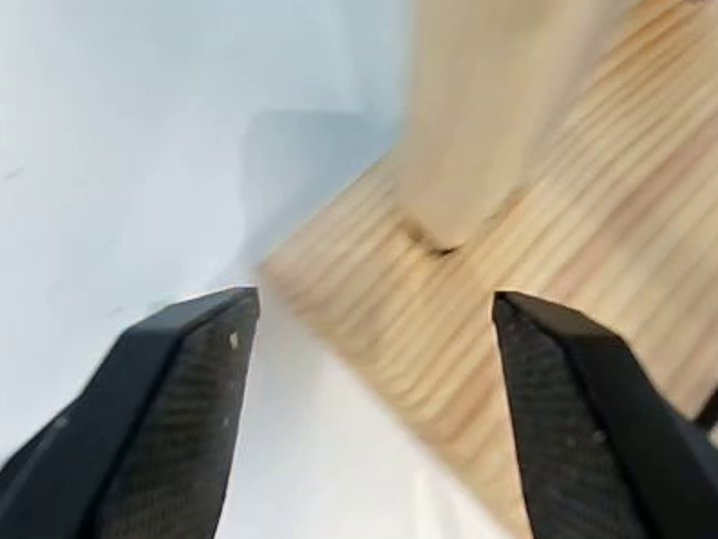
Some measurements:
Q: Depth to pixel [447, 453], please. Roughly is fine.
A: 14 cm.
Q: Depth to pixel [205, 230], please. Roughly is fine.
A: 15 cm.
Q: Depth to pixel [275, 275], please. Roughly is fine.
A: 14 cm.
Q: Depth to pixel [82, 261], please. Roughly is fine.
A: 14 cm.
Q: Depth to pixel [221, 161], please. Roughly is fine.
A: 15 cm.
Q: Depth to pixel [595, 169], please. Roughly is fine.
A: 17 cm.
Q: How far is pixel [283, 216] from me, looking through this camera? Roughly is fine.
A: 15 cm.
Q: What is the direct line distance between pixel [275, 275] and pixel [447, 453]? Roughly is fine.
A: 6 cm.
